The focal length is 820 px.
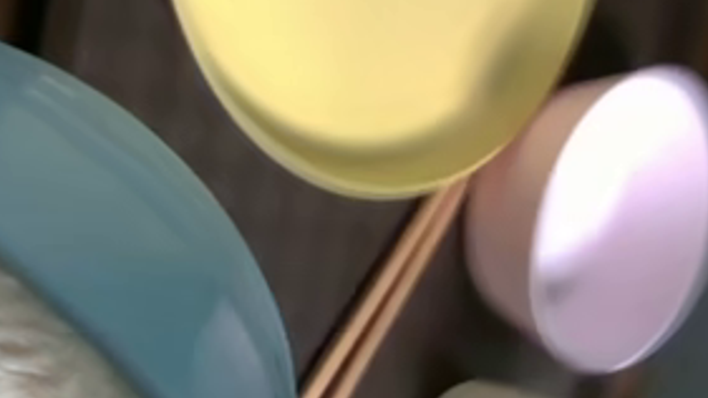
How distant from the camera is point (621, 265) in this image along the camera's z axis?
37.5 cm

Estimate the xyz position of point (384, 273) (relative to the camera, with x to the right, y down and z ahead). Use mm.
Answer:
(11, 28, 311)

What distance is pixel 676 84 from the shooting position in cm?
33.4

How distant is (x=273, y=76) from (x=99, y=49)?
5.9 centimetres

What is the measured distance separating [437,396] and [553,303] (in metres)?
0.067

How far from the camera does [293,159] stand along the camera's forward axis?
0.261 m

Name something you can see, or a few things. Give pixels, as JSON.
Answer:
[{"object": "bowl", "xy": [187, 275]}]

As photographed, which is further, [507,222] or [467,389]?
[467,389]

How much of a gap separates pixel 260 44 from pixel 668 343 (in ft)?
0.947

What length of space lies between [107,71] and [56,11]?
0.022 metres

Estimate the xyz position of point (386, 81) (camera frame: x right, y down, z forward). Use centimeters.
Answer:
(1.1, -4.2, 29.6)

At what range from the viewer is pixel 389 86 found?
0.298 metres

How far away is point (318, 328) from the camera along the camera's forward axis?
30.0 centimetres

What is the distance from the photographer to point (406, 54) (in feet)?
0.985

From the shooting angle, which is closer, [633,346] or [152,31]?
[152,31]

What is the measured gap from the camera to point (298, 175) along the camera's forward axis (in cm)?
28.2

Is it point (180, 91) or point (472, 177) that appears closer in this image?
point (180, 91)

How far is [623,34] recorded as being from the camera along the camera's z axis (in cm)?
38.3
